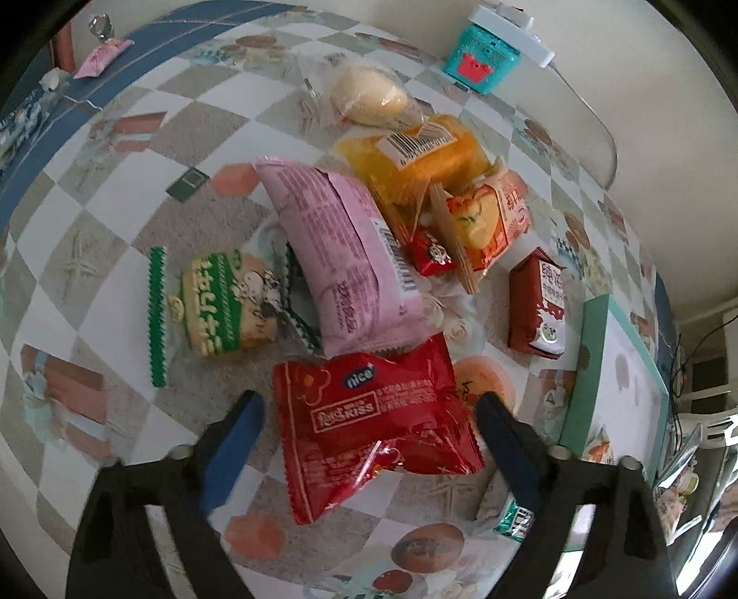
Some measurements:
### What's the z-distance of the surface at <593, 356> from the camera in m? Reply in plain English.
The camera sees the surface at <593, 356> at a depth of 0.182 metres.

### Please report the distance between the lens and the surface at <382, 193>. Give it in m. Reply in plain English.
In camera coordinates, the surface at <382, 193> has a depth of 0.153 metres.

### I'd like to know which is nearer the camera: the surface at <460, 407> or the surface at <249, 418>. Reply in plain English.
For the surface at <460, 407> versus the surface at <249, 418>, closer to the camera is the surface at <249, 418>.

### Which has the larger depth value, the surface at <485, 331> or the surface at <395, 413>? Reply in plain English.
Of the surface at <485, 331> and the surface at <395, 413>, the one farther from the camera is the surface at <485, 331>.

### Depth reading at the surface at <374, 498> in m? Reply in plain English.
The image puts the surface at <374, 498> at a depth of 0.129 metres.

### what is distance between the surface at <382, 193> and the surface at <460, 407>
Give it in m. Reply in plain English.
A string stretched from the surface at <382, 193> to the surface at <460, 407> would measure 0.121 metres.

